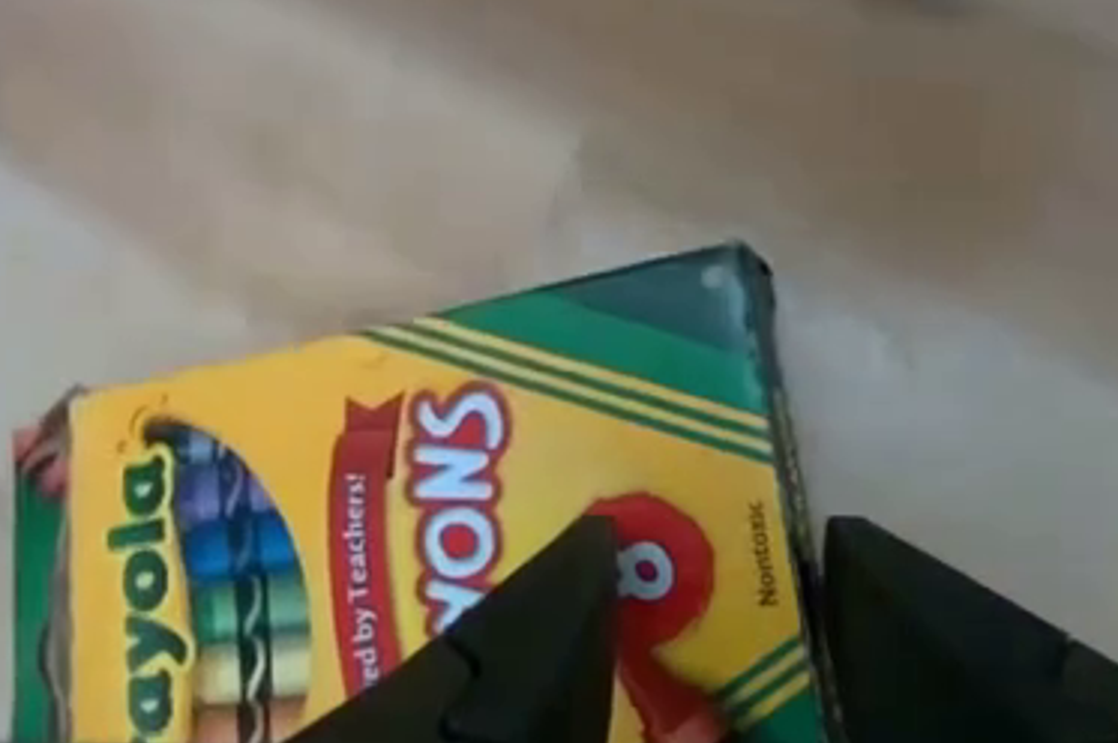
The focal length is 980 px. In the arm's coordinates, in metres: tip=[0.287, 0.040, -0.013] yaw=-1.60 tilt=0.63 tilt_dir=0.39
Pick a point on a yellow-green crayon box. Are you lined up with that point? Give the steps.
Yellow-green crayon box: at (421, 564)
Where the gripper would land if lowered vertically: (727, 552)
Offset right in the image ~ -0.034 m
Offset up in the image ~ -0.001 m
Image right, in the arm's axes = (cos(yaw), sin(yaw)) = (cos(-1.60), sin(-1.60)) = (-0.029, -1.000)
Image up, in the arm's axes = (-sin(yaw), cos(yaw)) = (1.000, -0.029)
Move = offset right * image right + offset up * image up = -0.034 * (-0.029, -1.000) + (-0.001) * (1.000, -0.029) = (0.000, 0.034) m
Target = tip + move = (0.287, 0.040) + (0.000, 0.034) = (0.287, 0.074) m
Distance to move = sqrt(0.000**2 + 0.034**2) = 0.034 m
Lined up (within 0.02 m)? 0.034 >= 0.02, so no
